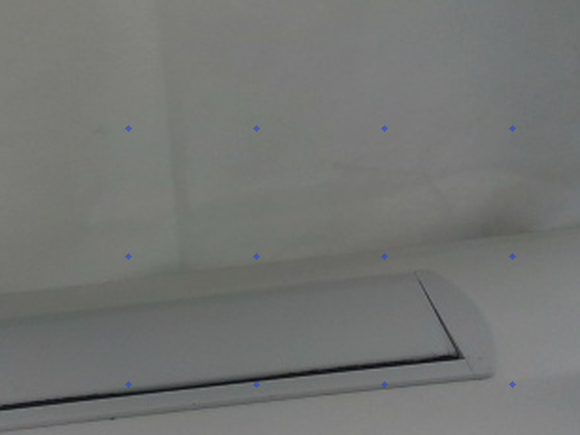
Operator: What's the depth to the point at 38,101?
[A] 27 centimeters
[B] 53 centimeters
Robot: [B]
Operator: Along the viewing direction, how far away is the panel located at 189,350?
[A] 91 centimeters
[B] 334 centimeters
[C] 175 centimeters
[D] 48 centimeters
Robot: [D]
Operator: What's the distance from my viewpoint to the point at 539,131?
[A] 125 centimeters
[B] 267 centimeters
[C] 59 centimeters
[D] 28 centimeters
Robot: [C]
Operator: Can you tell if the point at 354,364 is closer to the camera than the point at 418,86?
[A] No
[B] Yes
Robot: [B]
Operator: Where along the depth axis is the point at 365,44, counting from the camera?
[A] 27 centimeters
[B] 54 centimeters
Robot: [B]
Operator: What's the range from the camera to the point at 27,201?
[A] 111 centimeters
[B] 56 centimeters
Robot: [B]
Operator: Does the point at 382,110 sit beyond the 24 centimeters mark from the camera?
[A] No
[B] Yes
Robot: [B]
